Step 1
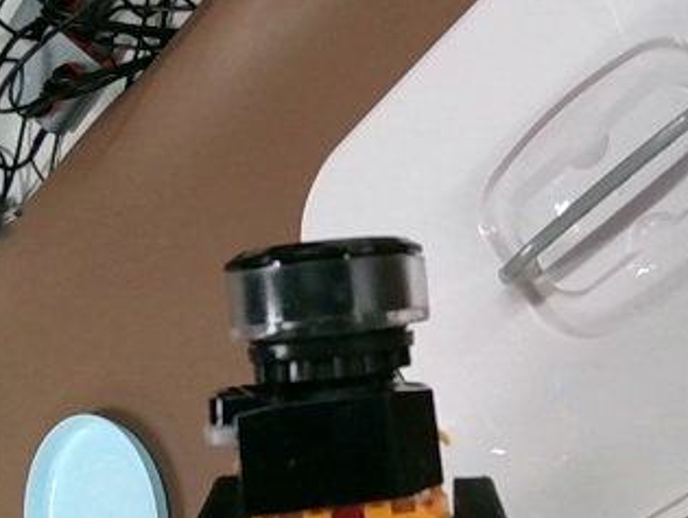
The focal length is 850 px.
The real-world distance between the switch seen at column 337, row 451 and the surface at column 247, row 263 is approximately 1.3 in.
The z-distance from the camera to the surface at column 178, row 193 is 28.9 in.
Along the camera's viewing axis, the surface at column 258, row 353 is 5.4 in out.
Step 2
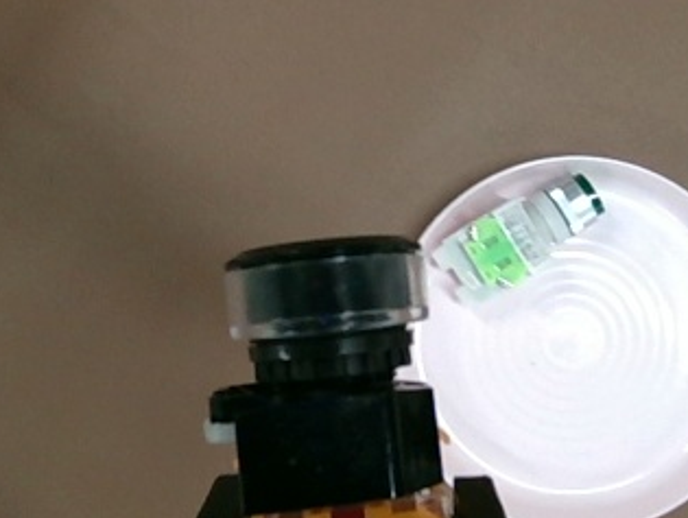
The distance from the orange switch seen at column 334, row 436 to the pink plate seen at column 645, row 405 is 12.9 in.
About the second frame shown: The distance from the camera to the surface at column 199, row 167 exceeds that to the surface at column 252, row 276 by 11.9 in.
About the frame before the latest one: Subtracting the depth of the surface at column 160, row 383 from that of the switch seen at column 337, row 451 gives -23.9 in.
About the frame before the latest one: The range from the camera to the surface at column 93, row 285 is 31.5 in.
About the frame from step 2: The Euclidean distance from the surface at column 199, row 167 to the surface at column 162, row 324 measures 3.2 in.
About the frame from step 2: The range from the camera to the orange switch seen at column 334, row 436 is 5.2 in.
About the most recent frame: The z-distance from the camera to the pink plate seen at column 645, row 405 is 16.4 in.
